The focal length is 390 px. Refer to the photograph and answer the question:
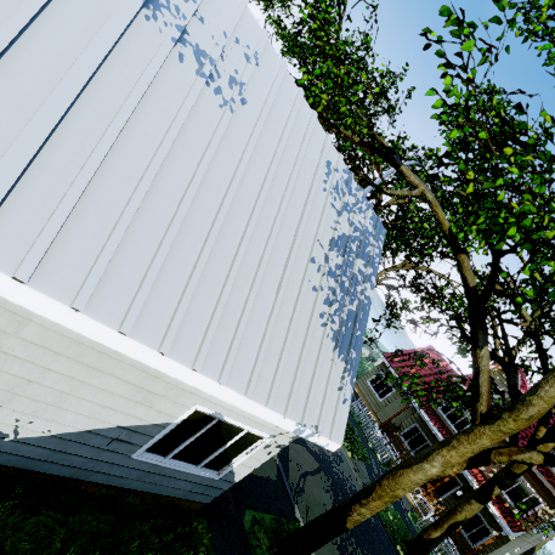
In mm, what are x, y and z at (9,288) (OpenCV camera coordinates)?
(-2152, 95, 3121)

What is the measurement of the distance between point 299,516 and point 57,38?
39.0 feet

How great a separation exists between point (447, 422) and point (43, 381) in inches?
975

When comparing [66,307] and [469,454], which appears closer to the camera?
[66,307]

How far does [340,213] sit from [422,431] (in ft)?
71.6

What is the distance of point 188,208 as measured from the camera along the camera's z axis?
453cm

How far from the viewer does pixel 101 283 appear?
3.65 metres

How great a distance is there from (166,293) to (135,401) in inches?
72.7

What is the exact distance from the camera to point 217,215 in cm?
482

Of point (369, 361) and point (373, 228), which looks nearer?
point (373, 228)

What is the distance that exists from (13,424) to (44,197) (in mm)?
2990

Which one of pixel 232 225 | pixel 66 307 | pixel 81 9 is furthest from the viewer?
pixel 232 225

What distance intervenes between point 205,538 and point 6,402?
191 inches

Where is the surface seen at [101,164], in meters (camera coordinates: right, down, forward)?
(-1.67, -1.06, 3.75)

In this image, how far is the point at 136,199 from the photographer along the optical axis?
396 cm

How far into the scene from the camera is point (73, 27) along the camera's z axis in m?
3.66

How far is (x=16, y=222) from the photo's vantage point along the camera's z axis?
314 centimetres

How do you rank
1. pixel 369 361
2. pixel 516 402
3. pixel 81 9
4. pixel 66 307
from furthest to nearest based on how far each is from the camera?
pixel 369 361
pixel 516 402
pixel 81 9
pixel 66 307

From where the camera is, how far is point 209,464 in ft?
22.1

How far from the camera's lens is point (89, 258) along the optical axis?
11.7ft

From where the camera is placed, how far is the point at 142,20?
13.9 ft

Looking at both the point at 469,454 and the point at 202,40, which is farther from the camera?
the point at 469,454

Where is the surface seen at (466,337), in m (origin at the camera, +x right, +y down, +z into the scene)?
(4.57, 1.45, 9.29)
